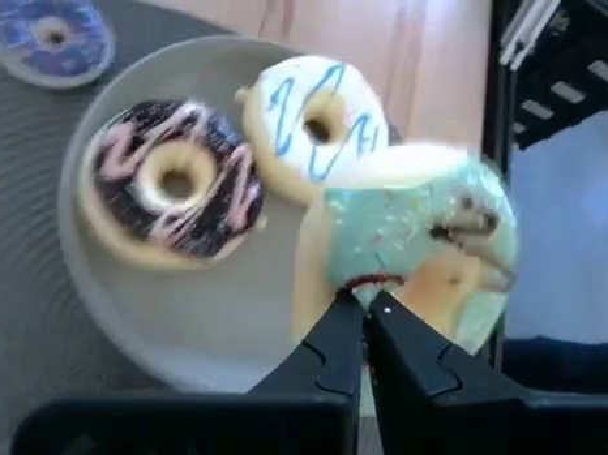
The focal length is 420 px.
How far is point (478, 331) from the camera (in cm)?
13.5
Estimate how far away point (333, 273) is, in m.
0.102
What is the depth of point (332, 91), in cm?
23.2
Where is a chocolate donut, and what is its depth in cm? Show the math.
Position in the image: (168, 136)
Edge pixels: (87, 174), (263, 191)
Apparent size = √((263 − 87)² + (191 − 174)²) = 177 px
True size ≈ 7.7 cm
Depth = focal length × true size / apparent size = 420 × 7.7 / 177 = 18.3 cm
